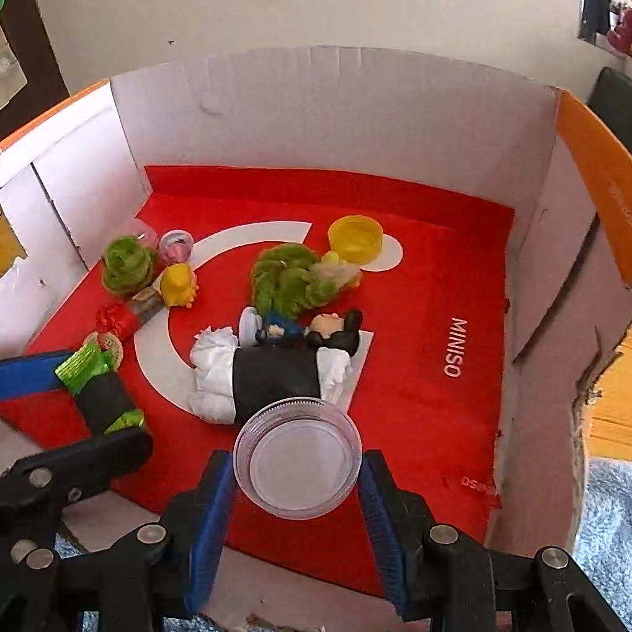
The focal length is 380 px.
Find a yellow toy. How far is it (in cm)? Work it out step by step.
Position in the image: (178, 285)
Edges: (177, 306), (180, 262)
Size in the image = sqrt((180 - 177)**2 + (306 - 262)**2) = 44 px
Real size ~ 2.3 cm
Distance = focal length * real size / size in the image = 380 * 2.3 / 44 = 19.9 cm
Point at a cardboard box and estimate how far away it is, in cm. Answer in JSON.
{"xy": [595, 232], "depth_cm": 9.4}
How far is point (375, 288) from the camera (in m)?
0.19
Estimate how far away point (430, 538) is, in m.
0.07
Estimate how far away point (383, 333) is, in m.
0.18
